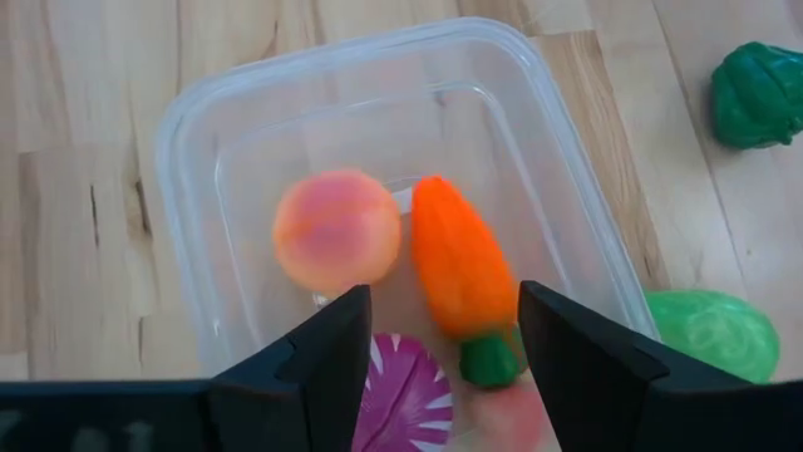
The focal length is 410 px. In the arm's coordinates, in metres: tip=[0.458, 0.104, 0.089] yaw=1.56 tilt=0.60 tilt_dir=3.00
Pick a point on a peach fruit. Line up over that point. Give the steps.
Peach fruit: pixel (336, 232)
Spot straight below the gripper: (411, 314)
Gap right in the image ≈ -0.032 m
Gap up in the image ≈ 0.029 m
Image right, in the arm's axes = (cos(yaw), sin(yaw)) = (cos(1.56), sin(1.56)) = (0.011, 1.000)
Image up, in the arm's axes = (-sin(yaw), cos(yaw)) = (-1.000, 0.011)
Move = gap right · image right + gap up · image up = -0.032 · (0.011, 1.000) + 0.029 · (-1.000, 0.011) = (-0.029, -0.032) m
Target = tip + move = (0.458, 0.104) + (-0.029, -0.032) = (0.429, 0.072) m
Distance to move = √((-0.029)² + (-0.032)²) = 0.043 m
Lined up to begin with (within 0.02 m)? 0.043 ≥ 0.02, so no
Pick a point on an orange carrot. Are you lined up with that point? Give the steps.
Orange carrot: pixel (459, 269)
Spot straight below the gripper: (411, 314)
Gap right in the image ≈ 0.016 m
Gap up in the image ≈ 0.016 m
Image right, in the arm's axes = (cos(yaw), sin(yaw)) = (cos(1.56), sin(1.56)) = (0.011, 1.000)
Image up, in the arm's axes = (-sin(yaw), cos(yaw)) = (-1.000, 0.011)
Move = gap right · image right + gap up · image up = 0.016 · (0.011, 1.000) + 0.016 · (-1.000, 0.011) = (-0.016, 0.016) m
Target = tip + move = (0.458, 0.104) + (-0.016, 0.016) = (0.442, 0.120) m
Distance to move = √((-0.016)² + 0.016²) = 0.023 m
Lined up (within 0.02 m)? 0.023 ≥ 0.02, so no
